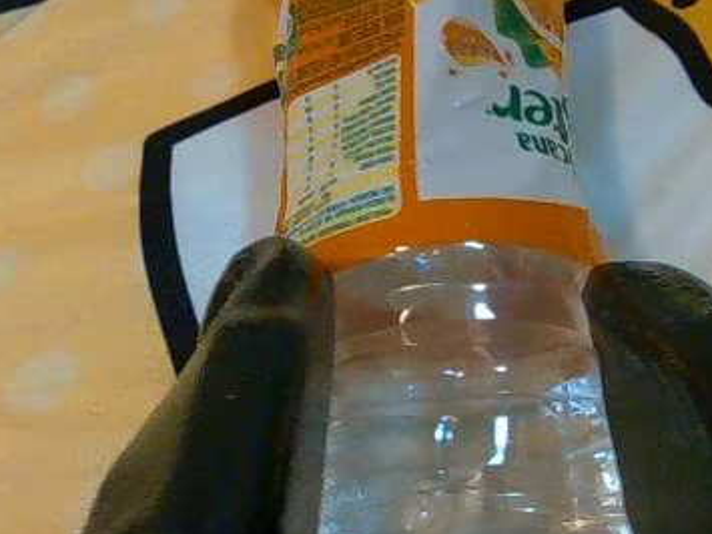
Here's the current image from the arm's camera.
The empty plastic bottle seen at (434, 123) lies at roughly 12 cm from the camera.
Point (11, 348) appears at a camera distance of 14 cm.
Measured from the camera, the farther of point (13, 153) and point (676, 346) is point (13, 153).
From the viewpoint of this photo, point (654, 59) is 14 cm away.
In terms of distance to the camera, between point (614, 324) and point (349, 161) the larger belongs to point (349, 161).
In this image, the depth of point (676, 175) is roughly 13 cm.
